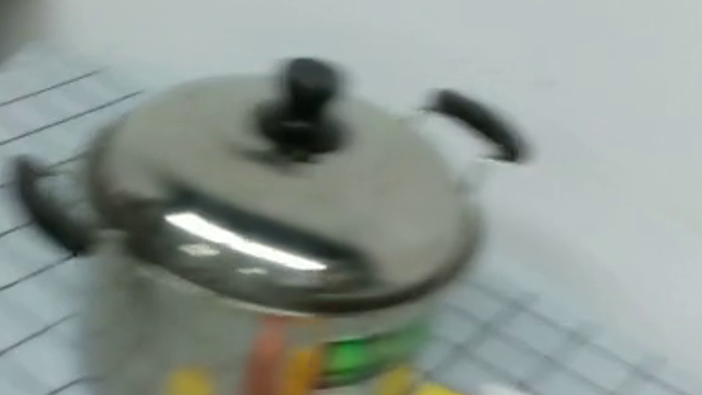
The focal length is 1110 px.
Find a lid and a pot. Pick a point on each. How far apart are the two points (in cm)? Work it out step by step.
Lid: at (283, 193), depth ≈ 54.7 cm
Pot: at (274, 234), depth ≈ 53.0 cm
Offset in the image plane ≈ 2.2 cm
Depth offset = 54.7 - 53.0 = 1.7 cm
Total distance = sqrt(offset in the image plane^2 + depth offset^2) = sqrt(2.2^2 + 1.7^2) = 2.8 cm
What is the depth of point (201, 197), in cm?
53.8
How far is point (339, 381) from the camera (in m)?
0.571
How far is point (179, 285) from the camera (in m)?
0.536
